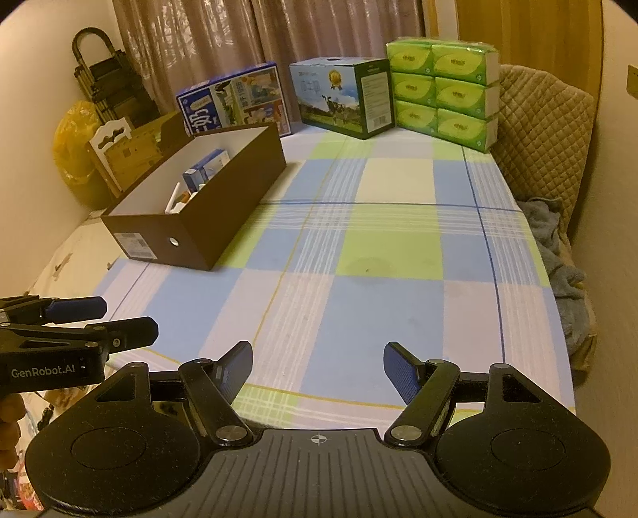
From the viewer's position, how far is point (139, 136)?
43.59 inches

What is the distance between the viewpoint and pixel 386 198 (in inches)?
20.18

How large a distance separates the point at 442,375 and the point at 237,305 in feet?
1.156

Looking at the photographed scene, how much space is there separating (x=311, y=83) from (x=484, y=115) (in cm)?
45.8

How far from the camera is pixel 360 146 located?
0.670 metres

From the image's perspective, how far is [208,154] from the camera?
65.0cm

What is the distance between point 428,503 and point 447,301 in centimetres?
34.0

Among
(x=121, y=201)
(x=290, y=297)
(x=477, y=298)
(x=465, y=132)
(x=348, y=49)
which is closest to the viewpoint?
(x=477, y=298)

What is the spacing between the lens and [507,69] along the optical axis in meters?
0.529

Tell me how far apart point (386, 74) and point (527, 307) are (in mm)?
622

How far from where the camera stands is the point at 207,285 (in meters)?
0.442

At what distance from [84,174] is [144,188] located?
1.236 meters

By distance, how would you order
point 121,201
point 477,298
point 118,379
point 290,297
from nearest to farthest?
point 118,379 < point 477,298 < point 290,297 < point 121,201

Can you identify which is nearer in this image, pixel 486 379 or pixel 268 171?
pixel 486 379

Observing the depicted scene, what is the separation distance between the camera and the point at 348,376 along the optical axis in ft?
1.002

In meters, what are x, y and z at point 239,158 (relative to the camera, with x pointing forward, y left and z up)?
(0.487, 0.138, 0.206)

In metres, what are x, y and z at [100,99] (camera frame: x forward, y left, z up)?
(1.259, 1.371, 1.114)

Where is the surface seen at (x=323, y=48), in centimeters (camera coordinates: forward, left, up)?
(129.9, -3.2, 125.1)

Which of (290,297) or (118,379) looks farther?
(290,297)

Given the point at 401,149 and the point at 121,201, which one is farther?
the point at 401,149

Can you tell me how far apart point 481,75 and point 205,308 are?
0.678m

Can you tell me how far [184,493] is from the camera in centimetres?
3.8

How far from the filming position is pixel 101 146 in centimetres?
119.9
